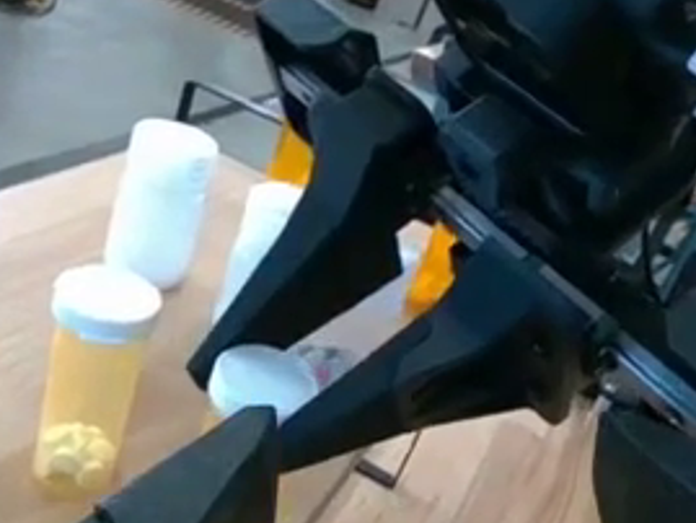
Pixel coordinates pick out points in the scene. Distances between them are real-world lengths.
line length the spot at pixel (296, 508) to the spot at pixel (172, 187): 8.8 inches
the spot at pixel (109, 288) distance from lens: 8.6 inches
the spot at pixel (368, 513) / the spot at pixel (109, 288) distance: 12.1 inches
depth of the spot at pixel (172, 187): 12.8 inches
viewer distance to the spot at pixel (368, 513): 18.9 inches
